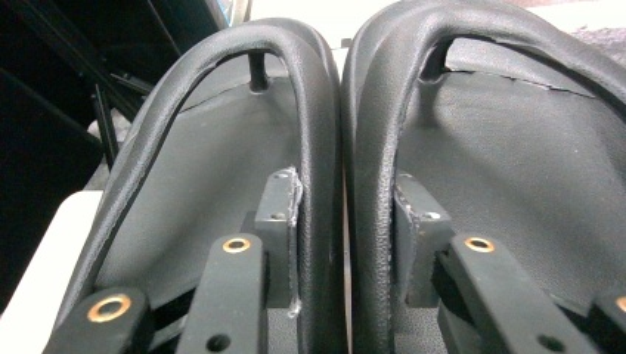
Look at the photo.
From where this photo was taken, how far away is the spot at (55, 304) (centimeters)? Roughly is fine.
Estimated at 35 centimeters.
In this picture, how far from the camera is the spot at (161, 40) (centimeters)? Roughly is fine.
102 centimeters.
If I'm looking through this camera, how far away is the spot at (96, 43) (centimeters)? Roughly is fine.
104 centimeters.
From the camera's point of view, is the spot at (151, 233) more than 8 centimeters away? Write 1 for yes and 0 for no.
1
